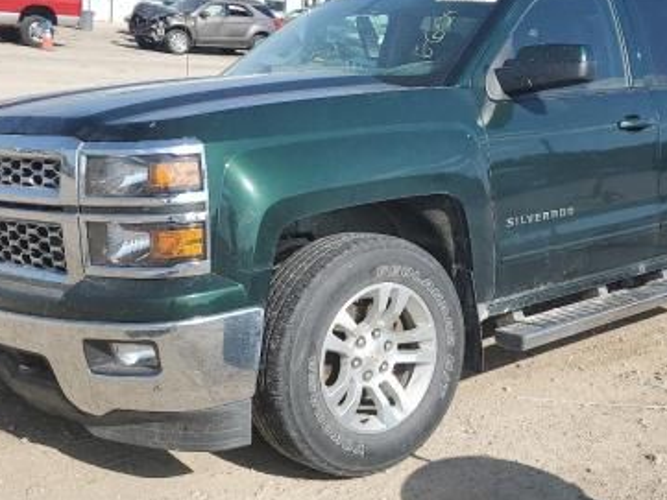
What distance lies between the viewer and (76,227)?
10.6 feet

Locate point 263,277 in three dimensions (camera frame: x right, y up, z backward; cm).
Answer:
(-23, -9, -329)

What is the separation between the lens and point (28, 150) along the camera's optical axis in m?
3.35

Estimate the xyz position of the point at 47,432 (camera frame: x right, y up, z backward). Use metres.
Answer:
(-1.14, -0.73, -4.08)

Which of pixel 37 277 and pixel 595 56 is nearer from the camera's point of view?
pixel 37 277

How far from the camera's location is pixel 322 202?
3.38 meters

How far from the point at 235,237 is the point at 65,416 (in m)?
0.94

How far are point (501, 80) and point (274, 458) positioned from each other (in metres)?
1.79

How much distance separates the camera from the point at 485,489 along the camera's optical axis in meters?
3.64

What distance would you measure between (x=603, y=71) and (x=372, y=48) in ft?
3.62

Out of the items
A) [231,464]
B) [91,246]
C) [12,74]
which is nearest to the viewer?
[91,246]

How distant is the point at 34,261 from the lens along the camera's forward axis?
11.2 ft

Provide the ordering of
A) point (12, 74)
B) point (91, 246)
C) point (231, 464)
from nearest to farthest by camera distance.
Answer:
point (91, 246)
point (231, 464)
point (12, 74)

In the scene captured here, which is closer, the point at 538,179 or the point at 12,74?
the point at 538,179

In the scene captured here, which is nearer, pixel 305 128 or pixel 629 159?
pixel 305 128

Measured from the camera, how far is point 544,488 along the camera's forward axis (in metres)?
3.67

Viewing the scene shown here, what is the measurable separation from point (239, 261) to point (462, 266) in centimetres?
108

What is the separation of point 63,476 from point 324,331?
44.8 inches

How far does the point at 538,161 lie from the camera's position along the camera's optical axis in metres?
4.01

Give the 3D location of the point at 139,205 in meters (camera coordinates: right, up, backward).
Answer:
(-0.61, 0.14, -3.12)

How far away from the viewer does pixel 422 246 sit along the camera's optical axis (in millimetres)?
3977

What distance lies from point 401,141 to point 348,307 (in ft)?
2.12

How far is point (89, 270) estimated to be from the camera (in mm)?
3233
